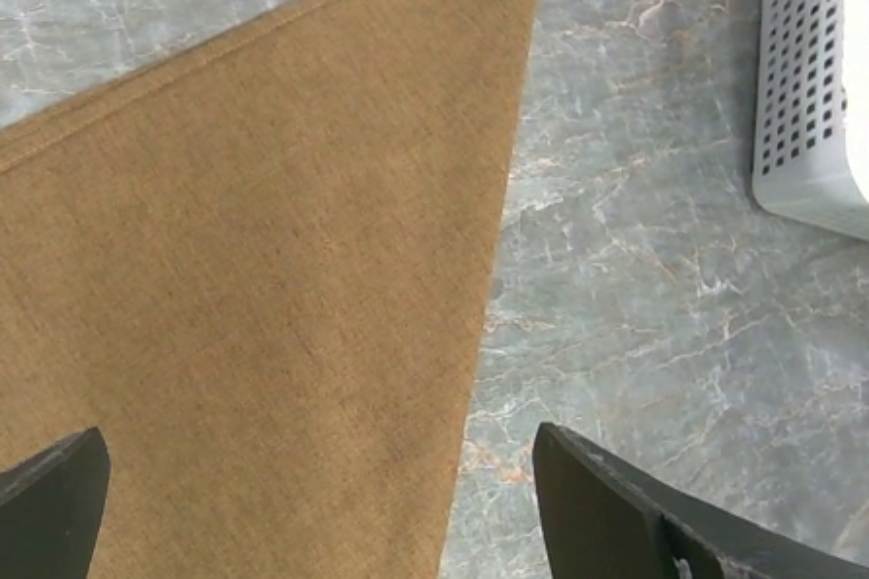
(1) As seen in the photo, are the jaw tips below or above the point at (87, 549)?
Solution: The jaw tips appear above the point at (87, 549) in the photo.
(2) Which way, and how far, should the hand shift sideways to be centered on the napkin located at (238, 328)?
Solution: 4 cm left, more or less.
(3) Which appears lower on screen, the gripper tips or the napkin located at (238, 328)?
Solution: The gripper tips are lower in the image.
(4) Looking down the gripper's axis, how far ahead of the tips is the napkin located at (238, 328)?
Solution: Still 17 cm.
